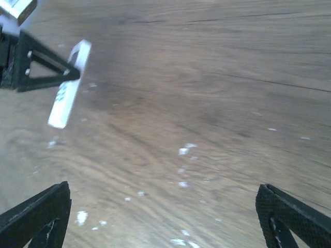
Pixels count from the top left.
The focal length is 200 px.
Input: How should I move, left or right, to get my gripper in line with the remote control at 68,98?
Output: left
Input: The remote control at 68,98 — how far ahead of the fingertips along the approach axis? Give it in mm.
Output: 201 millimetres
